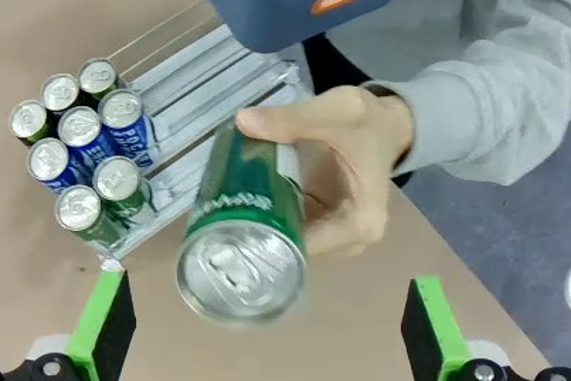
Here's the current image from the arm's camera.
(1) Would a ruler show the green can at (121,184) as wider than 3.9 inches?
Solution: no
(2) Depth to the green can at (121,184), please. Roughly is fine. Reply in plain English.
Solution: In this image, the depth of the green can at (121,184) is roughly 54 centimetres.
